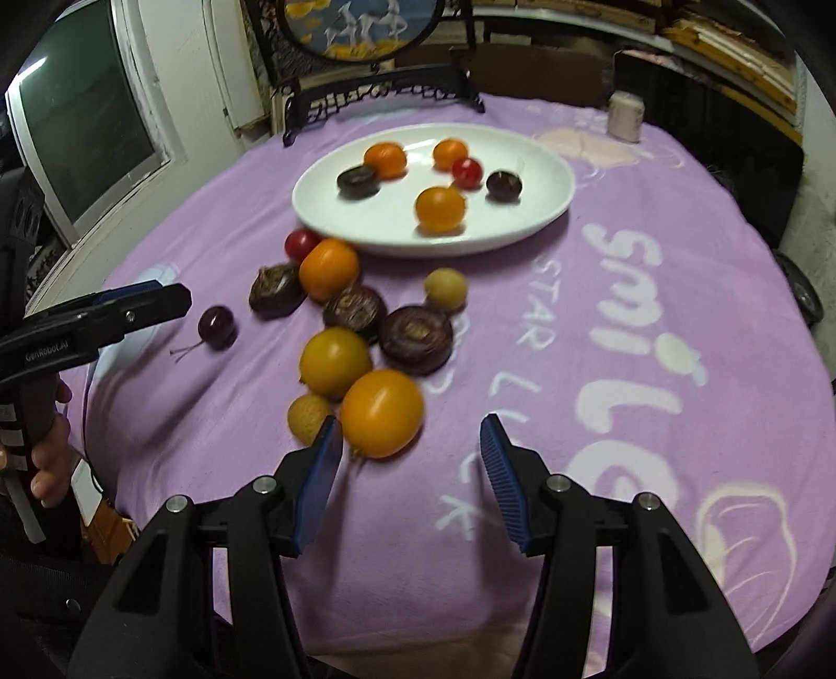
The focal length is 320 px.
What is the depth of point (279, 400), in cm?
16.8
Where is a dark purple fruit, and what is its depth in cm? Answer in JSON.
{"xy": [503, 185], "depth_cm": 23.6}
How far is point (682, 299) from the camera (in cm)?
17.5
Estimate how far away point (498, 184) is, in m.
0.24
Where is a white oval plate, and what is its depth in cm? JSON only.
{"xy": [381, 222], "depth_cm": 25.2}
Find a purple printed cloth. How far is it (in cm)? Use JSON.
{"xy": [640, 342], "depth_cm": 16.1}
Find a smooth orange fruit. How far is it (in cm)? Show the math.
Position in the image: (329, 269)
Opposite edges: (305, 290), (352, 248)
Size in pixels = √((352 − 305)² + (290 − 248)²) = 63 px
Physical size ≈ 4.0 cm
Depth = focal length × physical size / size in pixels = 320 × 4.0 / 63 = 20.3 cm
